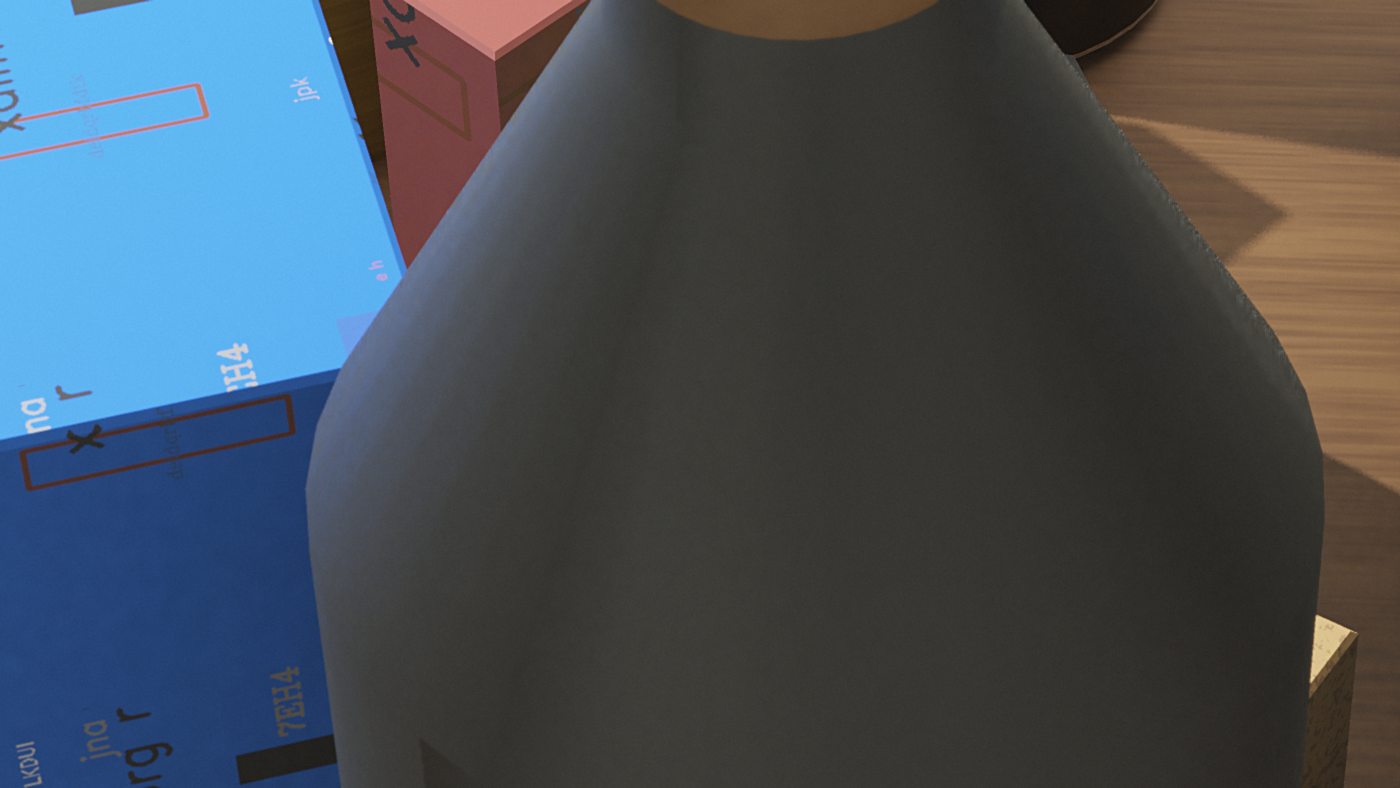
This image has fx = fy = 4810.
> Pick the nearer of the surface at (333, 540) and the surface at (415, 65).
The closer one is the surface at (333, 540).
> how much behind the surface at (183, 338) is the surface at (553, 24)
by 24.1 centimeters
> The surface at (444, 131) and the surface at (653, 306): which is further from the camera?
That would be the surface at (444, 131).
> For this image, determine the depth of the surface at (1140, 283).
About 38.8 centimeters.
> How far from the surface at (653, 306) is the surface at (1140, 283)?
My estimate is 4.1 centimeters.
> What's the as-the-crow-flies distance from the surface at (553, 24) to the surface at (444, 131)?
Straight line: 2.8 centimeters.
